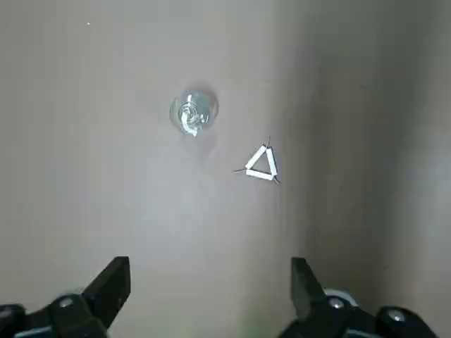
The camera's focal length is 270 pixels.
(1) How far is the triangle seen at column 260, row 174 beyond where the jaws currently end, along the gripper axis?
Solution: 0.416 m.
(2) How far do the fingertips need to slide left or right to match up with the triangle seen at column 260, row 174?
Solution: Right: 0.071 m.
